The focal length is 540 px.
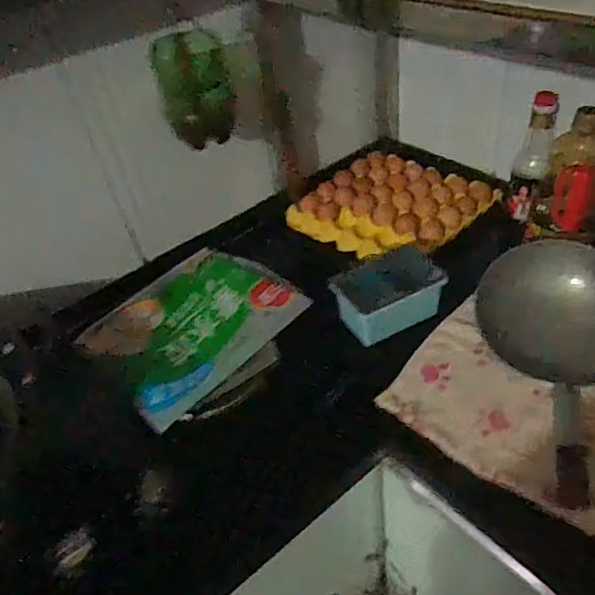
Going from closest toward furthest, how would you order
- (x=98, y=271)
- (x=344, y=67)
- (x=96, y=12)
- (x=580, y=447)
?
(x=580, y=447) → (x=96, y=12) → (x=98, y=271) → (x=344, y=67)

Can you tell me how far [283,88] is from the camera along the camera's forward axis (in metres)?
1.012

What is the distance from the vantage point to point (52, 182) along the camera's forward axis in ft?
2.718

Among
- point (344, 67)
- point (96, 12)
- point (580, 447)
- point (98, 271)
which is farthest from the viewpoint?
point (344, 67)

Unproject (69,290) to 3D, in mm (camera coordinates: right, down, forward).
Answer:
(-387, -12, 911)

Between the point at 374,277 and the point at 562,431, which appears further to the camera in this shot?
the point at 374,277

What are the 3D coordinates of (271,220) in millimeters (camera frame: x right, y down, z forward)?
(-51, -150, 1053)

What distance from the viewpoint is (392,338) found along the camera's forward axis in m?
0.811

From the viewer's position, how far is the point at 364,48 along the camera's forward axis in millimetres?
1029

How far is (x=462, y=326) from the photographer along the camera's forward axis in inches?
31.50

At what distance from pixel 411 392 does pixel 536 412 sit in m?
0.156

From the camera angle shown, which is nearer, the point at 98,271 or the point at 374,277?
the point at 374,277

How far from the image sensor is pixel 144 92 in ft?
3.003

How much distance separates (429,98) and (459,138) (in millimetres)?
99

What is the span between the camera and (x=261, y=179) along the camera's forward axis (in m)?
1.198

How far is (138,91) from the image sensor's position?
0.900 metres

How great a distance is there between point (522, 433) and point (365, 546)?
0.474 metres

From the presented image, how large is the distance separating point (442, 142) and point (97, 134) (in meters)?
0.653

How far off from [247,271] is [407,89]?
0.549 metres

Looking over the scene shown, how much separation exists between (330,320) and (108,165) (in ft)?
1.482

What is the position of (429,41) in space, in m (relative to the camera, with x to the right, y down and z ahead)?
(0.242, -0.472, 0.990)

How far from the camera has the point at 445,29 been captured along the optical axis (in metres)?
0.947

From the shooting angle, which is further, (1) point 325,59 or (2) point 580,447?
(1) point 325,59
